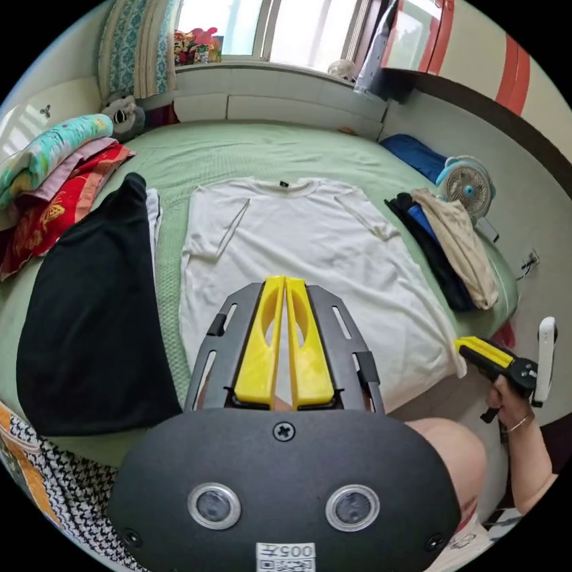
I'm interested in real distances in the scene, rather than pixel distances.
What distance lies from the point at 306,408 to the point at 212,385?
0.037 meters

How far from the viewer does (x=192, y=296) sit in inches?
11.98

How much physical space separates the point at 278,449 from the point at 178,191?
629 mm

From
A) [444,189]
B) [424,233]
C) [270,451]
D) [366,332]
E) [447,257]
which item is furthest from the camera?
[444,189]

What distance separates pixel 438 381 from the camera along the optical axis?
0.320 meters

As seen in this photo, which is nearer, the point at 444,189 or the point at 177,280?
the point at 177,280

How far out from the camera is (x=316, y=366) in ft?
0.237

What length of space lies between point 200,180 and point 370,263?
0.564 metres

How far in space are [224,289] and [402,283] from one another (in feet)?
1.289

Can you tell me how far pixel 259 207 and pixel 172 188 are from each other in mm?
304

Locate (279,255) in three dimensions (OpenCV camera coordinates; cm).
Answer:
(-1.3, -6.2, 38.4)

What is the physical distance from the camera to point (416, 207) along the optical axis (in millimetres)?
464

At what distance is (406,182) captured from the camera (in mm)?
833

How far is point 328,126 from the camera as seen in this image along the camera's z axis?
1.395m

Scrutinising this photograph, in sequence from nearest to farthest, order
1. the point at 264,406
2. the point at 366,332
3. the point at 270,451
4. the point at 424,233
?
the point at 270,451 < the point at 264,406 < the point at 366,332 < the point at 424,233

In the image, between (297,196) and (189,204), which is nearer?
(189,204)

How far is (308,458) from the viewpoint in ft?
0.129

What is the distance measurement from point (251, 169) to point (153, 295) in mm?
559

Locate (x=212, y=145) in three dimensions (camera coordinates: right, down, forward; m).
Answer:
(-0.368, -0.697, 0.746)

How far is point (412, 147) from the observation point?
1.113m

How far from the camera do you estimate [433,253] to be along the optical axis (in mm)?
433

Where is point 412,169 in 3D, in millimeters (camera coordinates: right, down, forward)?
(964, -892, 1083)

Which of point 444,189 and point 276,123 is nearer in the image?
point 444,189
